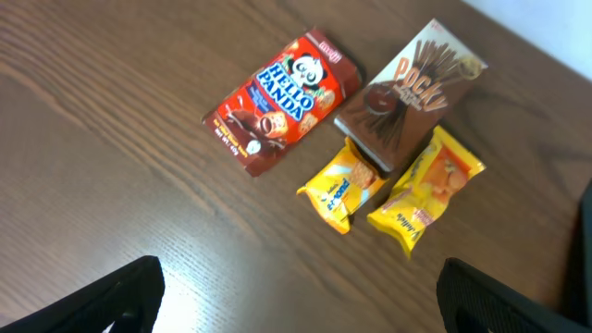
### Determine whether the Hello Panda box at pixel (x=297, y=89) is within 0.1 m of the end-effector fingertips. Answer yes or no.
no

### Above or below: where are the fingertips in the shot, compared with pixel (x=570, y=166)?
below

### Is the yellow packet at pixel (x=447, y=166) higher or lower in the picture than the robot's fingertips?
higher

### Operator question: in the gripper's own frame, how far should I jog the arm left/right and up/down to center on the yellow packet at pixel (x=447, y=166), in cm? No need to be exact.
right 14 cm; down 5 cm

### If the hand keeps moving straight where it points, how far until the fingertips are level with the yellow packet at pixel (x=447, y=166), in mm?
around 188 mm

